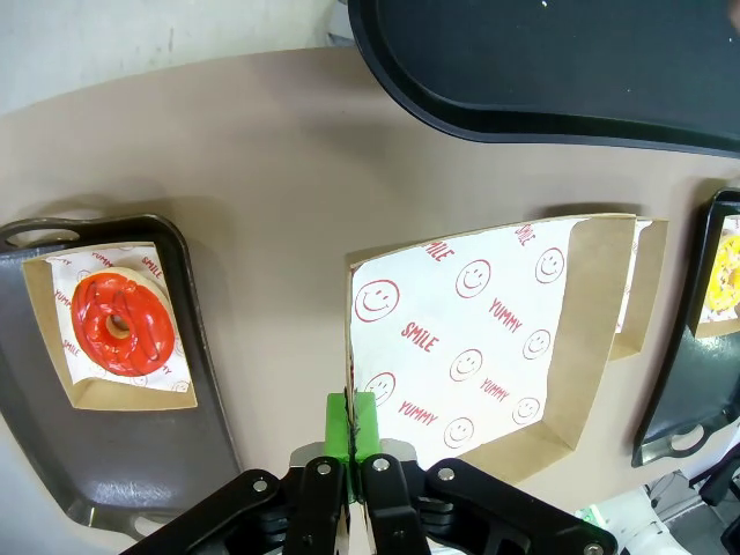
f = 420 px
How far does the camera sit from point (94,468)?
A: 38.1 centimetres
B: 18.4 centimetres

A

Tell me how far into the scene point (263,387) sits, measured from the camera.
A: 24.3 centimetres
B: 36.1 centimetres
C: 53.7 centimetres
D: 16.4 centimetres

B

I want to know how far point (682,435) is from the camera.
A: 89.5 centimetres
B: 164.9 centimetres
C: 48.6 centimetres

C

